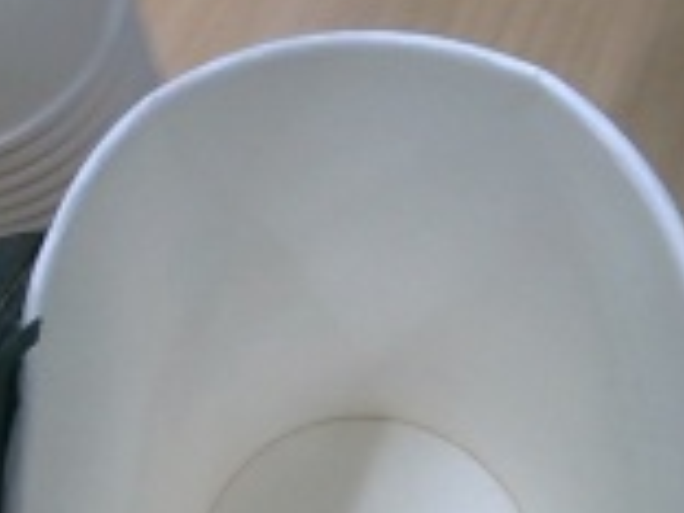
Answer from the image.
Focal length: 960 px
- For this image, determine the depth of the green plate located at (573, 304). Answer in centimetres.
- Can't see any green plate.
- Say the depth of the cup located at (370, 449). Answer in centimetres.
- Around 13.9 cm.
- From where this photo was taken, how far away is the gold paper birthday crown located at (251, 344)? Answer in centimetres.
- No gold paper birthday crown visible.
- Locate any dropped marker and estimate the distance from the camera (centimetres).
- Can't see any dropped marker.
